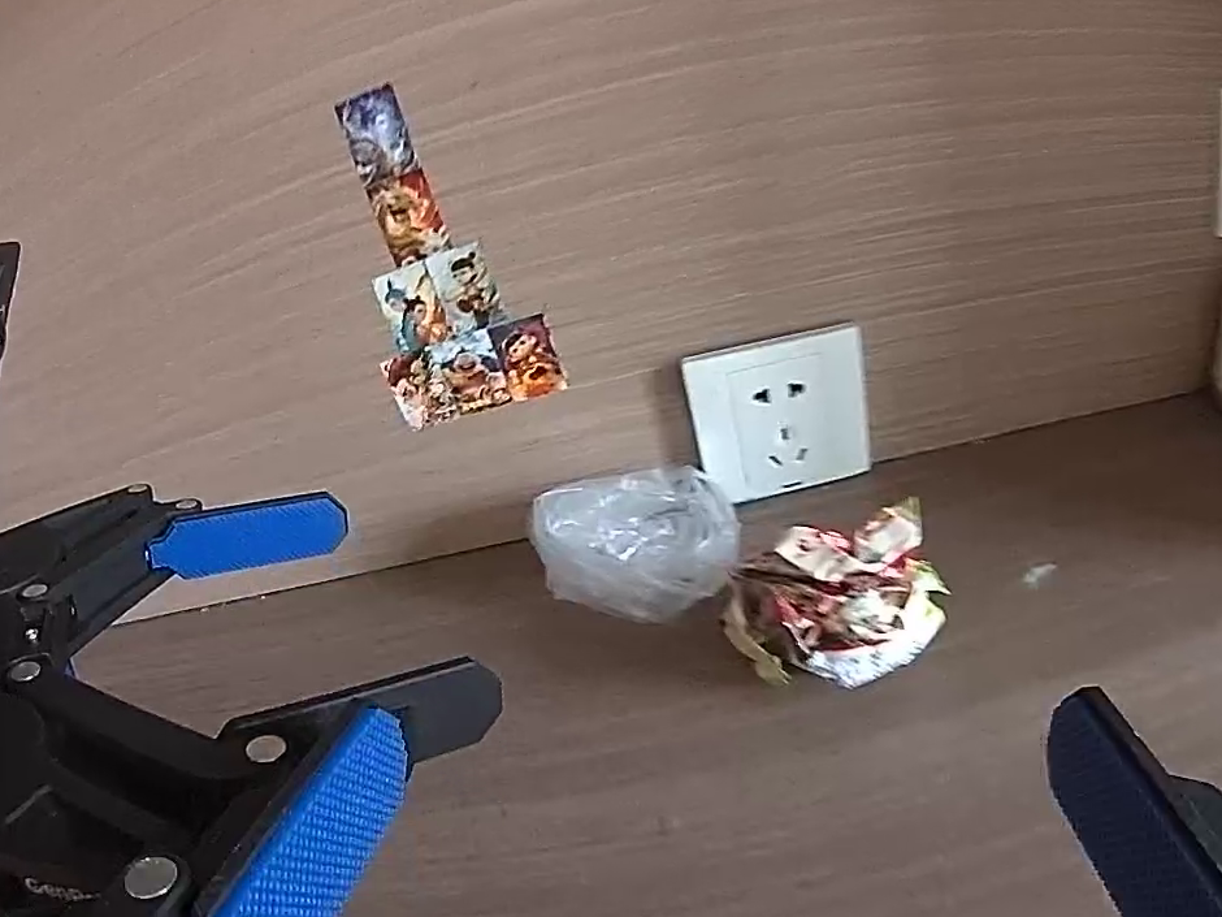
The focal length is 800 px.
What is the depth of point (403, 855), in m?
0.266
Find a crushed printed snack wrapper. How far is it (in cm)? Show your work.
Location: (832, 604)
Opposite edges: (726, 630), (939, 578)
Span in the image = sqrt((939 - 726)^2 + (630 - 578)^2) = 219 px
True span: about 8.2 cm
Distance from the camera = focal length * true span / span in the image = 800 * 8.2 / 219 = 30.0 cm
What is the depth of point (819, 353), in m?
0.369
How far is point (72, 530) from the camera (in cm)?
16.3
